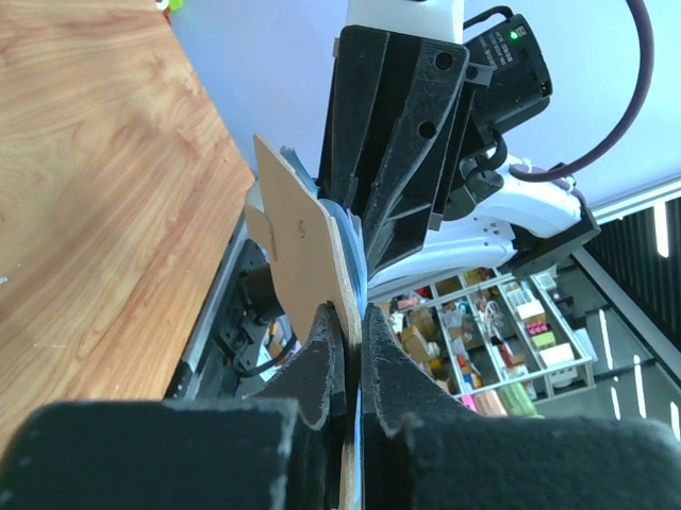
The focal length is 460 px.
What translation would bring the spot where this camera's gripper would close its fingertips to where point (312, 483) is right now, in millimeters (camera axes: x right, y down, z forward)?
(-8, 3, -104)

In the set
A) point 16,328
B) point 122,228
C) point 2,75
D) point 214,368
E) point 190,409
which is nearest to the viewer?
point 190,409

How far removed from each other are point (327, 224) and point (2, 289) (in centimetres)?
22.3

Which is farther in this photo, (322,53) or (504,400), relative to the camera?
(504,400)

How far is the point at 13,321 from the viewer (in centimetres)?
25.9

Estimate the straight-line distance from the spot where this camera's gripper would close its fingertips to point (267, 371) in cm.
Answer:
40.1

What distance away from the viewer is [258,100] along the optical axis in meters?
0.729

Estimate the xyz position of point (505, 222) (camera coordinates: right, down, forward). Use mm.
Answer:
(184, -36, 503)

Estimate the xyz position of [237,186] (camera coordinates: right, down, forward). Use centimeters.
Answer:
(-14.4, -9.6, 65.6)

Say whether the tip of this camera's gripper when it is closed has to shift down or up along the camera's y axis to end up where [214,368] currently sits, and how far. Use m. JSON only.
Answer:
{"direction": "down", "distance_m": 0.087}

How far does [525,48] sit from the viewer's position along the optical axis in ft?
0.889

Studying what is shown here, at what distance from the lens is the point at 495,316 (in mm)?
4815

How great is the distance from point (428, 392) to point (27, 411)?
254 millimetres

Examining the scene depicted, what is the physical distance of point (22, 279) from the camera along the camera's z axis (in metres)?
0.274

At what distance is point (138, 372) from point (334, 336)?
276mm

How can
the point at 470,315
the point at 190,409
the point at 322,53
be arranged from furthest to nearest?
1. the point at 470,315
2. the point at 322,53
3. the point at 190,409

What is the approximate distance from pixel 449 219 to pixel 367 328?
0.880 ft

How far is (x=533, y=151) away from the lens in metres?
0.760

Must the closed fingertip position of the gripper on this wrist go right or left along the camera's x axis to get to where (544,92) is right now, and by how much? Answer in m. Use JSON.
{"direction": "right", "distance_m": 0.122}

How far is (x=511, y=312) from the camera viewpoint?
184.73 inches

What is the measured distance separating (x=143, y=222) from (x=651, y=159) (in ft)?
2.656

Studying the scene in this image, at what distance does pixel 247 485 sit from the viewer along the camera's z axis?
31mm

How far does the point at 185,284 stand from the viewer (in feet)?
1.433

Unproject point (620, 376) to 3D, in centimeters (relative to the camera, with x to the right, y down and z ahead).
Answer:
(264.5, 115.0, 418.5)

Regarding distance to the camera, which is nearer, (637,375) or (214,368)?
(214,368)

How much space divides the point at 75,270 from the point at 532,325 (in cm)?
474.3
